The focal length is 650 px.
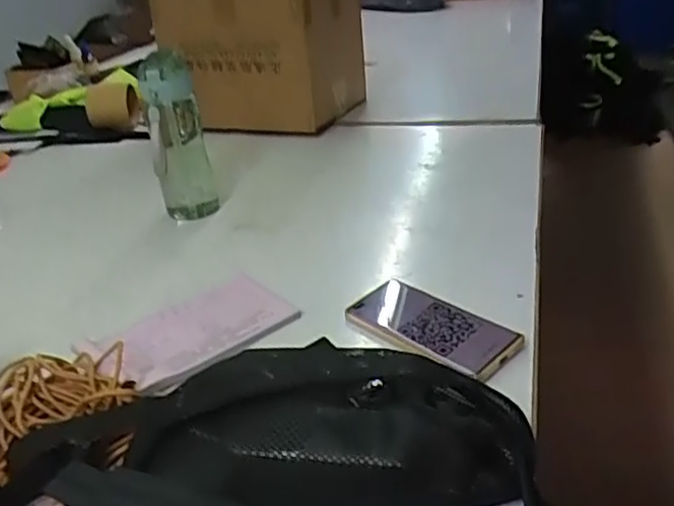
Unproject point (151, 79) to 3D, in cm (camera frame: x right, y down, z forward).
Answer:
(-22.2, -20.8, 79.9)

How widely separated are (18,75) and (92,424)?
1.06m

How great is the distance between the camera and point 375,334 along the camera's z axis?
626mm

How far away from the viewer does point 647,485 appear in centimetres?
193.9

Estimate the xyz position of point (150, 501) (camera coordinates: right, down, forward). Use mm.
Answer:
(-124, 166, 445)

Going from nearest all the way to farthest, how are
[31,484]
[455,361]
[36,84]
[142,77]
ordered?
[31,484]
[455,361]
[142,77]
[36,84]

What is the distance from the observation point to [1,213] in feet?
3.07

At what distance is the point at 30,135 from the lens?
3.924 feet

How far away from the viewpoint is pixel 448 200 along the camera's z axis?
40.73 inches

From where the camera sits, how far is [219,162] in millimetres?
1307

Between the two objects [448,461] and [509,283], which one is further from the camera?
[509,283]

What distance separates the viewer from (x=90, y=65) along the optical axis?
5.023ft

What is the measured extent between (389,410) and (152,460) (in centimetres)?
16.6

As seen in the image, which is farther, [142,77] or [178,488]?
[142,77]

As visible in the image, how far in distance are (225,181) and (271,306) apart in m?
0.73

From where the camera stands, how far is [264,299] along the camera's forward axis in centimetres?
68.5

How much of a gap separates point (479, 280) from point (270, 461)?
778mm

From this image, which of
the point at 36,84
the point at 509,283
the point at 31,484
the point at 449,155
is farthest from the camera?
the point at 36,84

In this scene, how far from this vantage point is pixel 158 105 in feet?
2.63

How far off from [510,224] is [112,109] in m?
0.73

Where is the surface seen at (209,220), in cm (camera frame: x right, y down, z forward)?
(-16.8, -4.2, 87.5)

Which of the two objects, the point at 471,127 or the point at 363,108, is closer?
the point at 471,127

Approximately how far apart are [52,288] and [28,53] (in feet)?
2.55
